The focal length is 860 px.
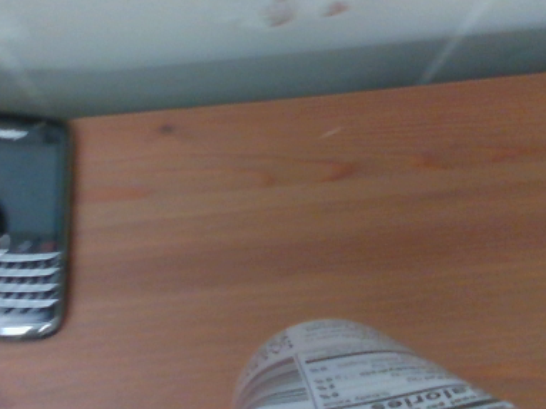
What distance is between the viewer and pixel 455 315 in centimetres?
42.2

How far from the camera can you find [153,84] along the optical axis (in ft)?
1.678

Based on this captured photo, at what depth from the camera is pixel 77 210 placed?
16.58 inches

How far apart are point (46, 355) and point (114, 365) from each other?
0.109 feet

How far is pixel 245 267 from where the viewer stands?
1.378ft

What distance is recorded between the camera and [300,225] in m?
0.425

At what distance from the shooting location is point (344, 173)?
0.430m

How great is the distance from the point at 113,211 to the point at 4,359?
0.087 meters

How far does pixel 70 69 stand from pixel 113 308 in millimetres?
146

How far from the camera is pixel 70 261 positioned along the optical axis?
0.418m

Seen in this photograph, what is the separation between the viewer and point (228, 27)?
44.5cm

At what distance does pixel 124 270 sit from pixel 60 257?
0.032 meters

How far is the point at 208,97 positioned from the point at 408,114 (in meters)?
0.153

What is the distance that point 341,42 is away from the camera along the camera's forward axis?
0.476 meters

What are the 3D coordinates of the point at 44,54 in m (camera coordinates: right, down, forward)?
(-0.123, -0.081, 0.456)

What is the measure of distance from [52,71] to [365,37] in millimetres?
176

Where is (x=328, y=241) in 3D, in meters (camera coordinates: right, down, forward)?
(0.027, 0.018, 0.424)

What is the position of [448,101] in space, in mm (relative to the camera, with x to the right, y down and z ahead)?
(87, -51, 439)
